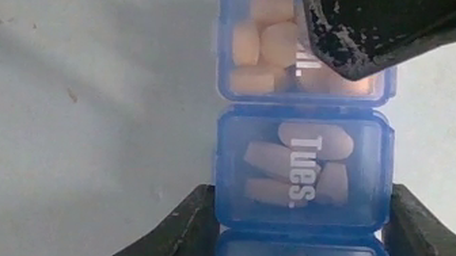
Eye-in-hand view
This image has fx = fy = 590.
Judging by the image, how wide do you think the translucent blue pill box @ (x=301, y=157) is? Measure in cm. Tell me briefly.
roughly 2.7 cm
Along its longest axis, how long is the translucent blue pill box @ (x=301, y=157)? Measure in cm. Tell me briefly.
It's about 3.9 cm long.
How far does the camera sit from the translucent blue pill box @ (x=301, y=157)? Measure in cm. Tell me briefly.
Its depth is about 13.0 cm.
